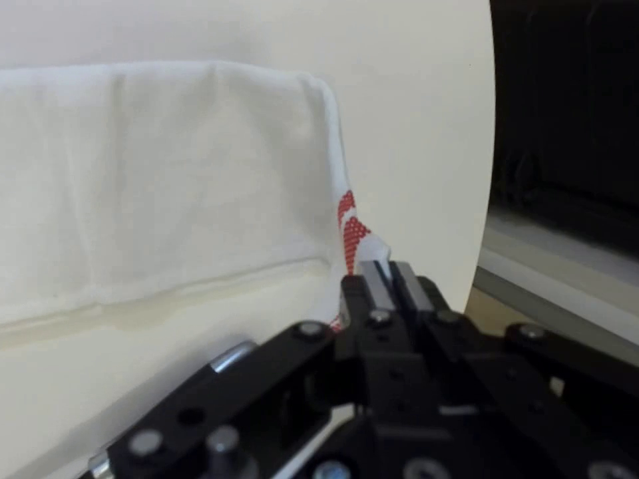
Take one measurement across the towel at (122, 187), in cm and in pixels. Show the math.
True size ≈ 13.4 cm
Edges: (116, 64), (128, 300)
Size in the image = sqrt((128 - 116)^2 + (300 - 64)^2) = 236 px
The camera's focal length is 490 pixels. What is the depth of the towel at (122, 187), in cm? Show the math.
Distance from the camera = focal length * true size / size in the image = 490 * 13.4 / 236 = 27.8 cm
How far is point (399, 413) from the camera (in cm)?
8.7
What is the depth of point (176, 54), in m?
0.262
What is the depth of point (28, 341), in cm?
28.0
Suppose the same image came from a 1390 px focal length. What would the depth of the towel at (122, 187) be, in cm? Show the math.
Distance from the camera = focal length * true size / size in the image = 1390 * 13.4 / 236 = 78.9 cm
